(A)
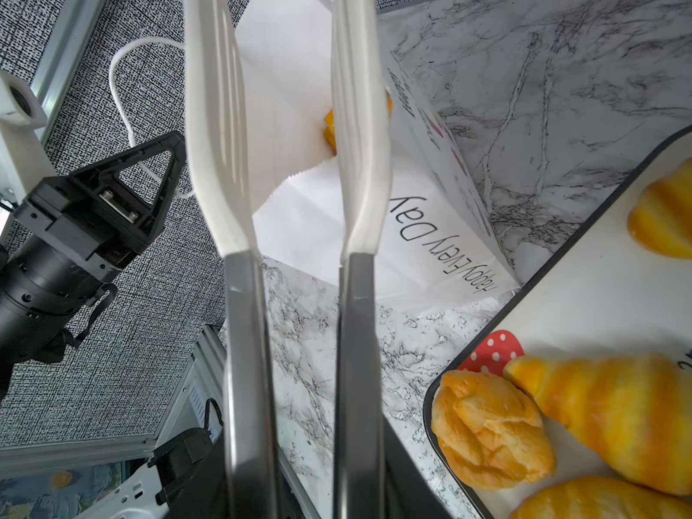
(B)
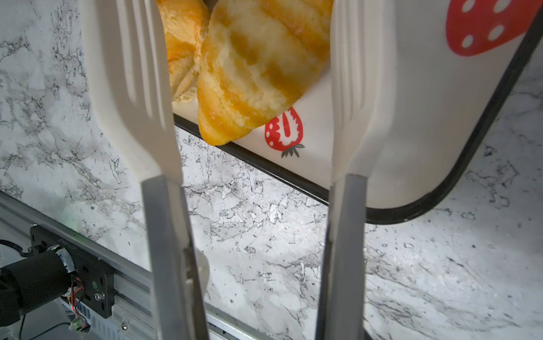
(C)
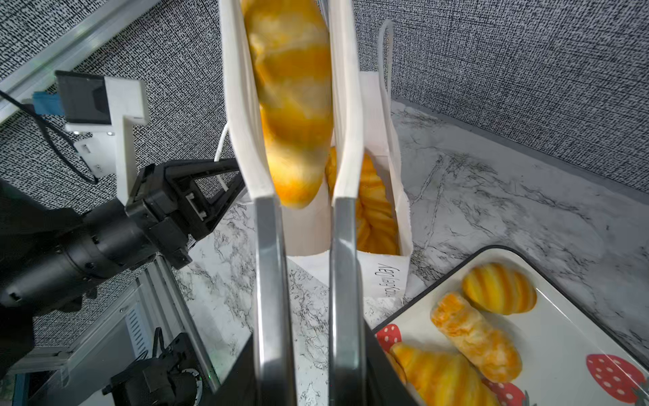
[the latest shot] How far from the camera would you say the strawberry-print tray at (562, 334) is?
~12.7 inches

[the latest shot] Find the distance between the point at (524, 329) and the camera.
~13.2 inches

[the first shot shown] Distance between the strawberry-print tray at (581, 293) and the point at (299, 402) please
~14.1 inches

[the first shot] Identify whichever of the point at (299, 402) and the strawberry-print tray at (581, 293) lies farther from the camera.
the point at (299, 402)

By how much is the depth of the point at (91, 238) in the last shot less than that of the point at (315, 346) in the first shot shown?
10.4 inches

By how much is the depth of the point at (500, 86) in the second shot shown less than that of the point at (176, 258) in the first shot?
17.3 inches

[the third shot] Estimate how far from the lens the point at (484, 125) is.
~20.2 inches

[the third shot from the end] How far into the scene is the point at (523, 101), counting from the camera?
~14.3 inches

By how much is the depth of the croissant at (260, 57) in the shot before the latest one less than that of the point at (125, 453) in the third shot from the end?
18.7 inches

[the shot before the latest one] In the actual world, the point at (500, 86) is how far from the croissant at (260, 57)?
~4.6 inches

